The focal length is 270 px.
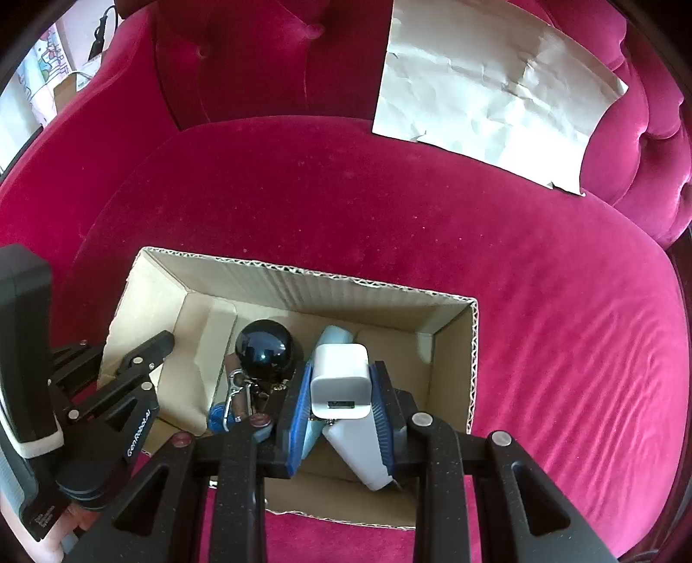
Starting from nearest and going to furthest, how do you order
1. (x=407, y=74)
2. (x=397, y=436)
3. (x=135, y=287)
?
1. (x=397, y=436)
2. (x=135, y=287)
3. (x=407, y=74)

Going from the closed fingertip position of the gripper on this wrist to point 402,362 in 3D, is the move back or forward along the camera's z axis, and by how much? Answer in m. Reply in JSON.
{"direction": "forward", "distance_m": 0.042}

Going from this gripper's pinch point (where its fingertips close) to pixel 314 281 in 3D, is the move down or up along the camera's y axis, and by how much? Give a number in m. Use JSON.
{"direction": "up", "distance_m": 0.043}

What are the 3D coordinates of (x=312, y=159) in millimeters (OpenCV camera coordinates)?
(-33, -145, 259)

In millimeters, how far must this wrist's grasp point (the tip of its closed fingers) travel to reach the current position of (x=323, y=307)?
50

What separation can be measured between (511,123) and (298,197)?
29.0 cm

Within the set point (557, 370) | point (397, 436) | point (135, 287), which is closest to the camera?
point (397, 436)

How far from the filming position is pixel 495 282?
0.640 feet

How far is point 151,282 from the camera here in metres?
0.151

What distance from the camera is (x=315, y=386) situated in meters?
0.106

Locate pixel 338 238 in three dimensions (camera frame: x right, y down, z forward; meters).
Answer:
(-0.004, -0.046, 0.215)

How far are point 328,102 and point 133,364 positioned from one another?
365mm

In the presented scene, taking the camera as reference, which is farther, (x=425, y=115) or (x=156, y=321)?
(x=425, y=115)

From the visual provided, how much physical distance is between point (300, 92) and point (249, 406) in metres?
0.372

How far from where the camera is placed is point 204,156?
270mm

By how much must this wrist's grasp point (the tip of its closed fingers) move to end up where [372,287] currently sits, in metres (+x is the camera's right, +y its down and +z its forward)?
(0.013, -0.039, 0.001)

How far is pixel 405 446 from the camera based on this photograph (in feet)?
0.215

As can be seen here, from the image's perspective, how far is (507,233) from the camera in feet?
0.699

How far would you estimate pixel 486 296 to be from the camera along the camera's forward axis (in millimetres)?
191

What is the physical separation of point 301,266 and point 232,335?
76mm

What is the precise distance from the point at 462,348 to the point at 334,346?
6.6 cm

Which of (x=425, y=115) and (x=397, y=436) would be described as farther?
(x=425, y=115)

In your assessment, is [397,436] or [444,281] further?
[444,281]

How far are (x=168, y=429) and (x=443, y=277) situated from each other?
0.237 m

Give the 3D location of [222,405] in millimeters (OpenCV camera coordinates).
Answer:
(-77, 71, 145)

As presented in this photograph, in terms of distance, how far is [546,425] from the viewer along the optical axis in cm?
14.9

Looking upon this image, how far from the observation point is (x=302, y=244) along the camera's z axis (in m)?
0.213
